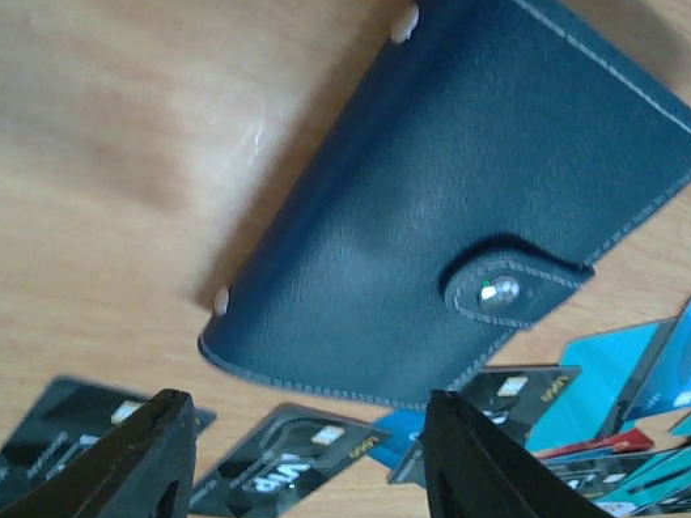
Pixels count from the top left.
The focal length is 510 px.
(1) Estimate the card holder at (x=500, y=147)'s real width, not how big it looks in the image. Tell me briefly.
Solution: About 10.2 cm, judging by the image.
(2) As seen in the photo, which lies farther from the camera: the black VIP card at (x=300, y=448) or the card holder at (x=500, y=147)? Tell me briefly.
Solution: The black VIP card is the more distant one.
